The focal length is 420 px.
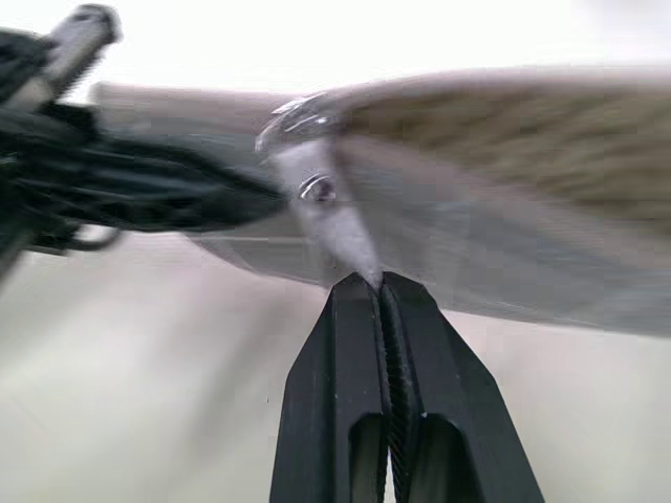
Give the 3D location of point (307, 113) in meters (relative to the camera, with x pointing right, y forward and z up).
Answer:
(-0.005, 0.085, 0.028)

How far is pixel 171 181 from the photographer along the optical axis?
10.7 centimetres

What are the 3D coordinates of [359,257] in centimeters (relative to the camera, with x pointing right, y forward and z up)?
(0.6, 8.7, -0.1)

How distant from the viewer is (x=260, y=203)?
106 mm

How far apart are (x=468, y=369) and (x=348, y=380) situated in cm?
2.0

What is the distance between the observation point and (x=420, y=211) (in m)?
0.097

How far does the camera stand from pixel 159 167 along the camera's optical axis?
4.20 inches

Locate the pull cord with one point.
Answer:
[336,224]

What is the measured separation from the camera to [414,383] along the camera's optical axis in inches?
2.46

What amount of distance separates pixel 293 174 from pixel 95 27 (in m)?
0.091

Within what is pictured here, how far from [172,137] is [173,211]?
19 mm

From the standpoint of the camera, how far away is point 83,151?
4.32 inches

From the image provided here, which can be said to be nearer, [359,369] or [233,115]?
[359,369]

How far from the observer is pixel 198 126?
0.103m

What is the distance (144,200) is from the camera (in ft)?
0.354

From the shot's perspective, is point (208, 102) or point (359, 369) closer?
point (359, 369)

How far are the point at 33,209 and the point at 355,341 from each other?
0.106 meters
